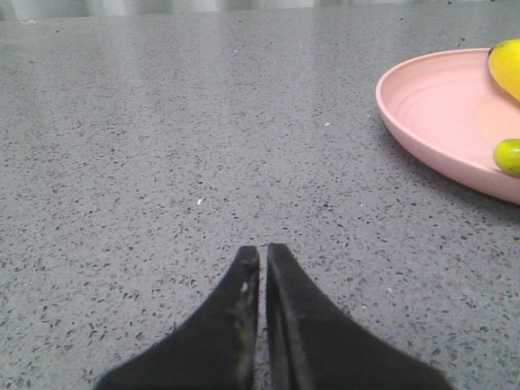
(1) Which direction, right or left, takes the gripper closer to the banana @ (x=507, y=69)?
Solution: Right
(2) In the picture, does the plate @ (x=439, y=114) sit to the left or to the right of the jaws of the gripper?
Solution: Right
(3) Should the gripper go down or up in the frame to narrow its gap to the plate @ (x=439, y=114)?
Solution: Up
